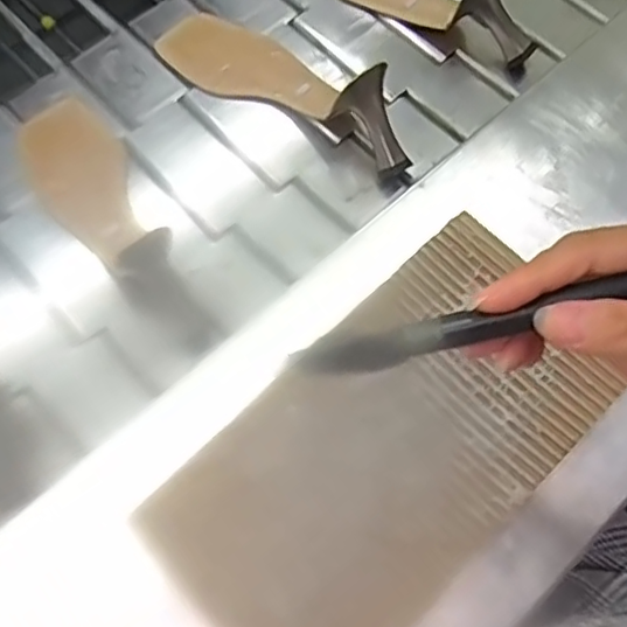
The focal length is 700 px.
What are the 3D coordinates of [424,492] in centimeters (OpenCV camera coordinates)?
(6.7, 10.9, 42.7)

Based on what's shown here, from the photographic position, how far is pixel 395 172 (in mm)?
561

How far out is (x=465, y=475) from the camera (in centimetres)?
42.8

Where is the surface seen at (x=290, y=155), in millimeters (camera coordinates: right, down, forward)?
(-19, -131, 587)

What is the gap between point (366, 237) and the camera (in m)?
0.511

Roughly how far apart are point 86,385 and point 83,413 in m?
0.021

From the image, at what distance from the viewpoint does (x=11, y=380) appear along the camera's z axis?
19.93 inches

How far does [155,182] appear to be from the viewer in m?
0.579

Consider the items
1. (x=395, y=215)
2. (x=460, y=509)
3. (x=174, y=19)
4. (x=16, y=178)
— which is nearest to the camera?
(x=460, y=509)

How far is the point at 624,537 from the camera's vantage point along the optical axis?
52.7 cm

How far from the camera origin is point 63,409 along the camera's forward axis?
0.503 metres

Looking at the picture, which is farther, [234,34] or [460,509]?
[234,34]

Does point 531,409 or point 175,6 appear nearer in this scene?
point 531,409

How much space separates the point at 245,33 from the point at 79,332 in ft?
0.993

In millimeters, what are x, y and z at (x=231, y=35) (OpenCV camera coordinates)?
(-72, -244, 624)

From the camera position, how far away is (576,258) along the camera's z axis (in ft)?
0.852

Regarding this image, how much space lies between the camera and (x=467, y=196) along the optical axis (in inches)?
20.25

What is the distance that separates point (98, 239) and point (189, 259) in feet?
0.237

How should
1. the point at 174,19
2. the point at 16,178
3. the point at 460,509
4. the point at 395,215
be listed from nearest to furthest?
1. the point at 460,509
2. the point at 395,215
3. the point at 16,178
4. the point at 174,19

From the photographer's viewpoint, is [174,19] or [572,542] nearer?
[572,542]

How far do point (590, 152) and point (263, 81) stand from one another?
271 millimetres

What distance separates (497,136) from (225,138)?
0.725ft

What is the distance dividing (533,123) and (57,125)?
0.387m
